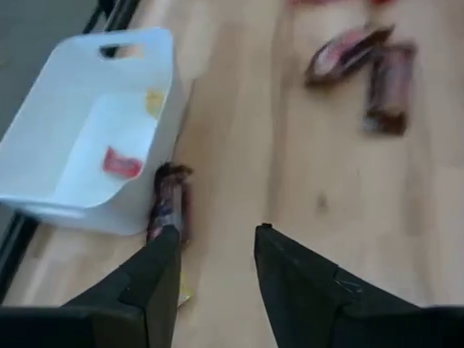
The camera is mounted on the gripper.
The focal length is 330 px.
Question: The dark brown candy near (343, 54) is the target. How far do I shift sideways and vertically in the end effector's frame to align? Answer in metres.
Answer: It's 0.139 m right and 0.065 m up.

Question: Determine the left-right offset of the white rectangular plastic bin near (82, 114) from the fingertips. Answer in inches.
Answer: Maybe 5.4 in left.

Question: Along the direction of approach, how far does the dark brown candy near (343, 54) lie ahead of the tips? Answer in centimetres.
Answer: Approximately 24.1 cm.

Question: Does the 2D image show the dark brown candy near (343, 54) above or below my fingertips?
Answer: In the 2D image, the dark brown candy near (343, 54) is above the fingertips.

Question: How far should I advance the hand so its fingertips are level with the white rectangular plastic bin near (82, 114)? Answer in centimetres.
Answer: 29.2 cm along the approach axis.

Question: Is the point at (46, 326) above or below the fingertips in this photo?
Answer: In the photo, the point at (46, 326) is below the fingertips.

